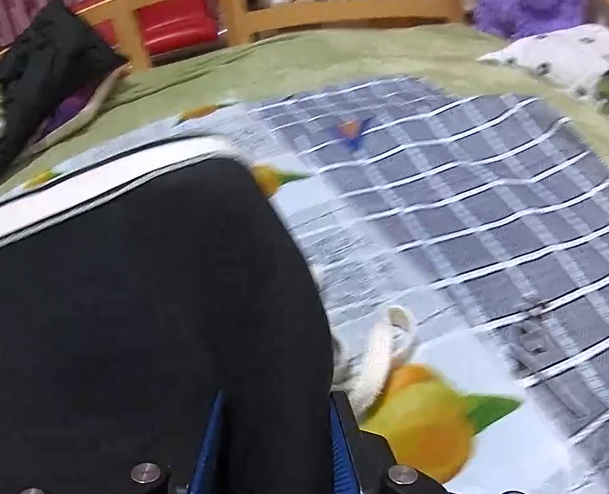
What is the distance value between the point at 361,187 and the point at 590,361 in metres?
0.213

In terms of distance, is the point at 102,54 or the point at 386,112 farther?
the point at 102,54

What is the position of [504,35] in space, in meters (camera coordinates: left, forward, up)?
(-0.566, 0.868, 0.613)

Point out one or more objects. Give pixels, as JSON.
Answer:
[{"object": "white-banded waistband", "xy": [92, 172]}, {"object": "loose white drawcord", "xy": [383, 344]}]

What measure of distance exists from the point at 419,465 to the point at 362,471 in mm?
74

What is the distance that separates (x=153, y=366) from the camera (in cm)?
15.1

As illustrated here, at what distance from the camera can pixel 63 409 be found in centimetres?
14.0

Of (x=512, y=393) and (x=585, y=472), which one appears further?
(x=512, y=393)

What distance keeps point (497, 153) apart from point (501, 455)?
271mm

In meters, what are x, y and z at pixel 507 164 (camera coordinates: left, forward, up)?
(-0.181, 0.307, 0.079)

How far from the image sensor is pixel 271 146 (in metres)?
0.391

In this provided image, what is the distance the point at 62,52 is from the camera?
57.8 centimetres

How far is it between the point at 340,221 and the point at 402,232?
0.045 m

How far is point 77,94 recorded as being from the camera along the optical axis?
0.639 meters

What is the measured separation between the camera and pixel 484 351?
0.571 feet

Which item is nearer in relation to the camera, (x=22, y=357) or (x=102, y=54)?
(x=22, y=357)

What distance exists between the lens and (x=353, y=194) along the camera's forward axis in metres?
0.302

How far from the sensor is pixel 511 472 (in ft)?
0.396
